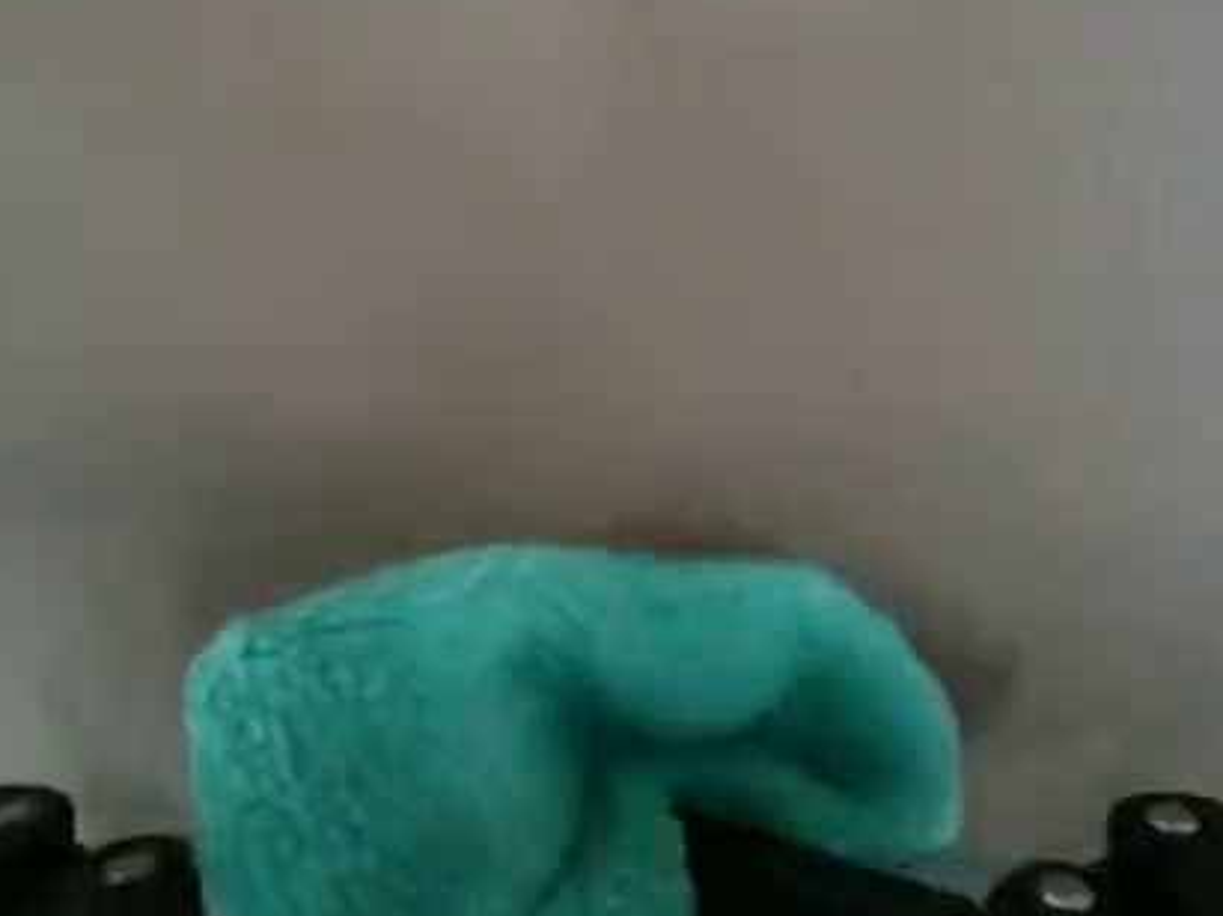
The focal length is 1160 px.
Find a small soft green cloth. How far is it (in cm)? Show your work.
Location: (447, 747)
Endpoints: (197, 802), (959, 802)
Apparent span = 959 - 197 = 762 px
Real span ≈ 7.5 cm
Distance = focal length · real span / apparent span = 1160 · 7.5 / 762 = 11.4 cm
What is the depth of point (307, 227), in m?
0.115
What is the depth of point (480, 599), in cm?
11.0
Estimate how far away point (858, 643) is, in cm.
11.8
